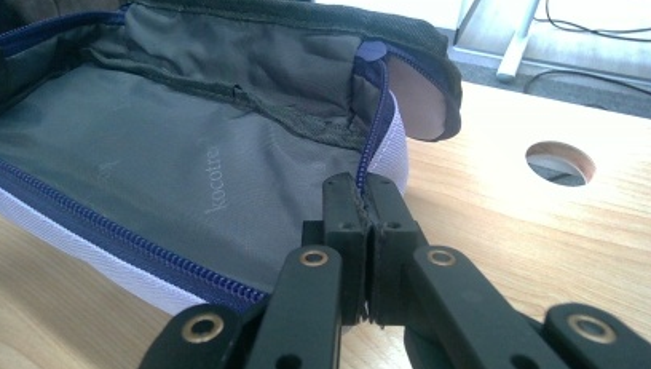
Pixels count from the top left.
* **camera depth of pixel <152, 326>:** 20.7 cm
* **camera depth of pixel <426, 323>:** 6.6 cm
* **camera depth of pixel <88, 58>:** 19.4 cm
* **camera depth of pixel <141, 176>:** 14.1 cm
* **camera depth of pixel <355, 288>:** 7.7 cm
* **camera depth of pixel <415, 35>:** 15.6 cm
